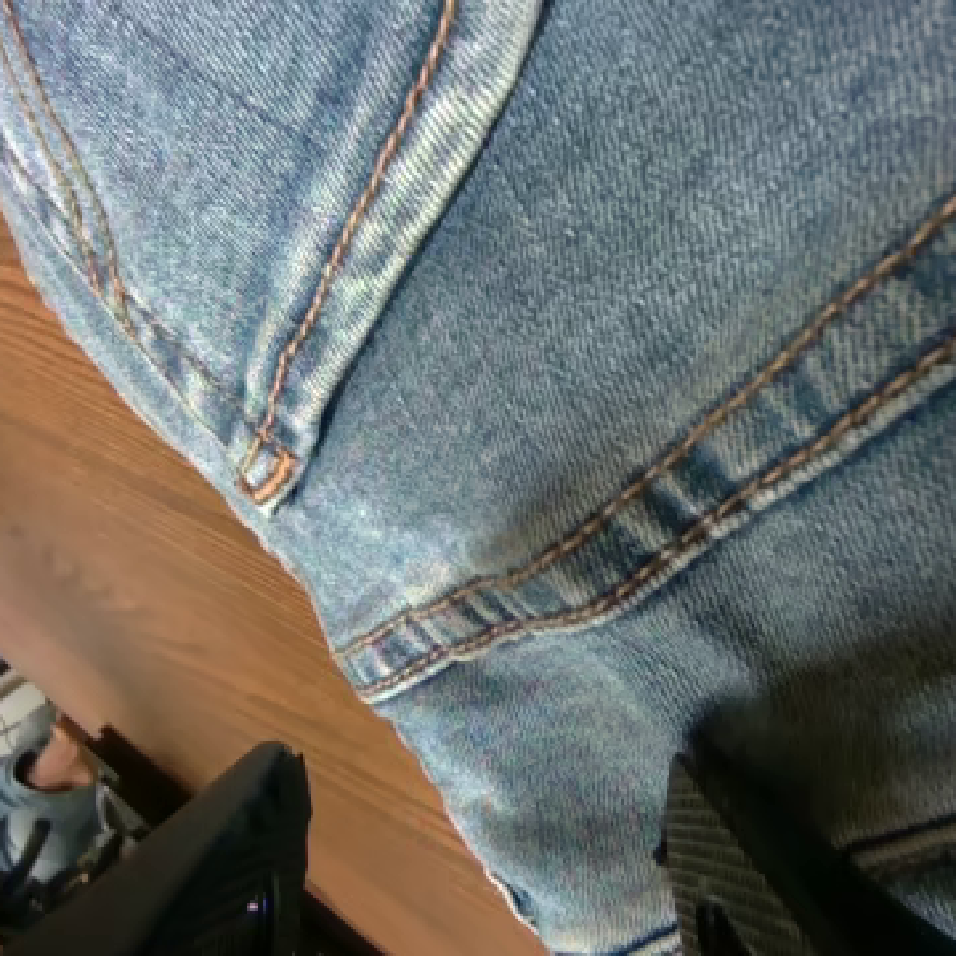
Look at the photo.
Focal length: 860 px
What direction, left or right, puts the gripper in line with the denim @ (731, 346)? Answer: right
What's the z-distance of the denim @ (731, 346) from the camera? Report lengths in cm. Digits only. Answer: 6.8
